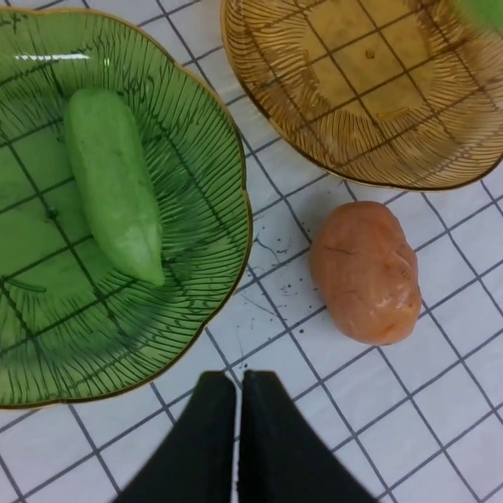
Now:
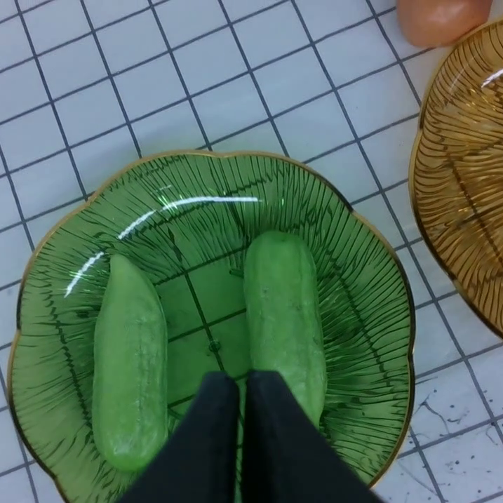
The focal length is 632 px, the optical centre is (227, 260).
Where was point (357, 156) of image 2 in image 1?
[168, 30]
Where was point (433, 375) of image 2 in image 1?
[260, 215]
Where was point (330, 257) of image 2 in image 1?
[156, 121]
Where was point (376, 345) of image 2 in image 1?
[207, 193]
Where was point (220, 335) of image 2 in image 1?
[56, 202]
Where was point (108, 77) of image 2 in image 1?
out of view
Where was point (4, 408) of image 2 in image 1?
out of view
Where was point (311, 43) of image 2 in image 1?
out of view
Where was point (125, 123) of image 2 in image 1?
out of view
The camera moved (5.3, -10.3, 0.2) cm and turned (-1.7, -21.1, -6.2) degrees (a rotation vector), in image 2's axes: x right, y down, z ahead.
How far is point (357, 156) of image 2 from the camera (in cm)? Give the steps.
Match in image 1: (168, 30)
Lens distortion: small
Corrected for the turn = (168, 30) rotated by (1.7, 21.1, 6.2) degrees = (434, 6)
Shift in y = 6 - 156 = -150 px
Pixels from centre = 6 - 260 = -254 px
Depth = (focal length × move down - pixels from centre × move ahead) / shift = (632 × (-10.3) - (-254) × 0.2) / (-150) = (-6509.6 - (-50.8)) / (-150) = -6458.8 / (-150) = 43.1 cm
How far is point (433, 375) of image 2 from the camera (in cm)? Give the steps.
Match in image 1: (260, 215)
Lens distortion: small
Corrected for the turn = (260, 215) rotated by (1.7, 21.1, 6.2) degrees = (516, 208)
Shift in y = 208 - 375 = -167 px
Pixels from centre = 208 - 260 = -52 px
Depth = (focal length × move down - pixels from centre × move ahead) / shift = (632 × (-10.3) - (-52) × 0.2) / (-167) = (-6509.6 - (-10.4)) / (-167) = -6499.2 / (-167) = 38.9 cm
